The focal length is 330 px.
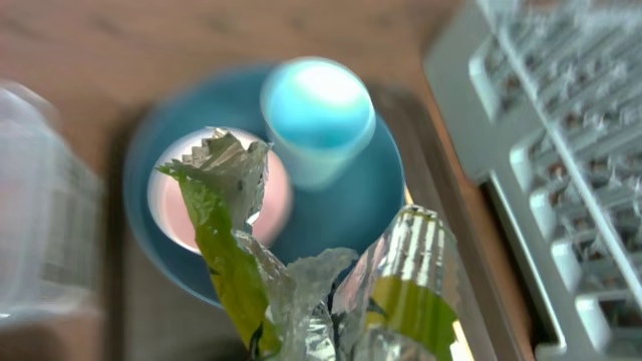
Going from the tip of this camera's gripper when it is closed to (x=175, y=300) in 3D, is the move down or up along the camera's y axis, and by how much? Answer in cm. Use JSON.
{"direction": "down", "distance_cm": 5.5}

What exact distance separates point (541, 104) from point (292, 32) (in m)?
0.255

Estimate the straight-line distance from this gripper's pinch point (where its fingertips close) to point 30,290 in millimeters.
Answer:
161

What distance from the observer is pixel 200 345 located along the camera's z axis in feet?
0.763

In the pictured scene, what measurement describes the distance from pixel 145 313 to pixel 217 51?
9.91 inches

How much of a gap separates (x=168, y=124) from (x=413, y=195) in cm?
22.0

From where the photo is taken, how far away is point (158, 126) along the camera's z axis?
24.7 centimetres

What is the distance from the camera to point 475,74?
0.990 ft

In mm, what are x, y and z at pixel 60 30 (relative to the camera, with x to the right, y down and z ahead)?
(-258, -147, 316)

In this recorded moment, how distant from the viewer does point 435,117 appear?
0.348m

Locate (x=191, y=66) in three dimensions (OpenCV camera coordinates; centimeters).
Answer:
(-13.2, -11.4, 32.4)

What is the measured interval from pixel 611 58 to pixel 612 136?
102mm

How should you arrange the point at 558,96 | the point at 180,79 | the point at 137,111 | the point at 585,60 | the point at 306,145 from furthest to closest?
1. the point at 585,60
2. the point at 558,96
3. the point at 180,79
4. the point at 137,111
5. the point at 306,145

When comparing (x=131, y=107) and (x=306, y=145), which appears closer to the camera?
(x=306, y=145)

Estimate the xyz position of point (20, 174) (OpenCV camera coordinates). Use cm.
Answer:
(-16.3, -0.3, 17.3)

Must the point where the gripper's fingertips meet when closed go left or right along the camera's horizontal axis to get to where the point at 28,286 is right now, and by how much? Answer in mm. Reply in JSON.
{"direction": "left", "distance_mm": 144}

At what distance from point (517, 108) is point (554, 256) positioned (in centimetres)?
11.9

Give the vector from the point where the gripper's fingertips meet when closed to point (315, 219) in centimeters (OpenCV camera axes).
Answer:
(-0.6, -0.1, 18.4)

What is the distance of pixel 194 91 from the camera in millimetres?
266

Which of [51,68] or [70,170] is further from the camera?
[51,68]

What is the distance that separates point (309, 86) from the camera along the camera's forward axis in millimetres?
234

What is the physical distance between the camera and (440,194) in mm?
311

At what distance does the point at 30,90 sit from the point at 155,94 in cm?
10.5

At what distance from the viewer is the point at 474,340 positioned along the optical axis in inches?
10.37

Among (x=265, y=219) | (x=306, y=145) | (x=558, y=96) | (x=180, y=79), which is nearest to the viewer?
(x=265, y=219)

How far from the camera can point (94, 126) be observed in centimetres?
28.4

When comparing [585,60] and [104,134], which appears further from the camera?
[585,60]
